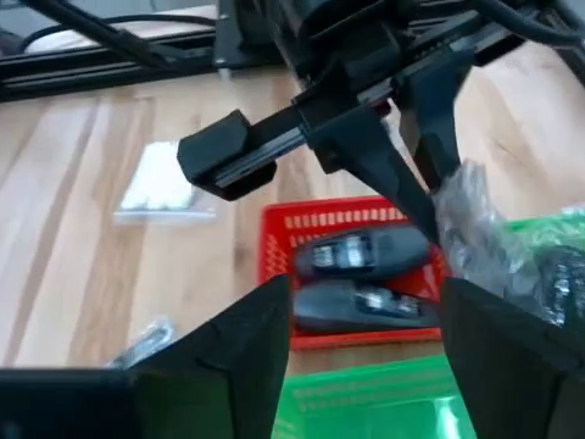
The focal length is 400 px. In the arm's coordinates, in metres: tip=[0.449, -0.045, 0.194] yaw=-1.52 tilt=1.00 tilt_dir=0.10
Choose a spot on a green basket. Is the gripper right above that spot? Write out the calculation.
Green basket: at (394, 400)
Where the gripper would land: (366, 423)
Error right in the image ~ 0.021 m
Error up in the image ~ 0.013 m
Image right, in the arm's axes = (cos(yaw), sin(yaw)) = (cos(-1.52), sin(-1.52)) = (0.051, -0.999)
Image up, in the arm's axes = (-sin(yaw), cos(yaw)) = (0.999, 0.051)
Move = error right * image right + error up * image up = 0.021 * (0.051, -0.999) + 0.013 * (0.999, 0.051) = (0.014, -0.020) m
Target = tip + move = (0.449, -0.045) + (0.014, -0.020) = (0.463, -0.065) m
Distance to move = sqrt(0.014**2 + (-0.020)**2) = 0.024 m
Lined up (within 0.02 m)? 0.024 >= 0.02, so no
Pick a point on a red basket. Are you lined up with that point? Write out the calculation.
Red basket: at (296, 221)
Where the gripper would land: (366, 423)
Error right in the image ~ -0.049 m
Error up in the image ~ 0.143 m
Image right, in the arm's axes = (cos(yaw), sin(yaw)) = (cos(-1.52), sin(-1.52)) = (0.051, -0.999)
Image up, in the arm's axes = (-sin(yaw), cos(yaw)) = (0.999, 0.051)
Move = error right * image right + error up * image up = -0.049 * (0.051, -0.999) + 0.143 * (0.999, 0.051) = (0.140, 0.056) m
Target = tip + move = (0.449, -0.045) + (0.140, 0.056) = (0.589, 0.011) m
Distance to move = sqrt(0.140**2 + 0.056**2) = 0.151 m
Lined up (within 0.02 m)? 0.151 >= 0.02, so no
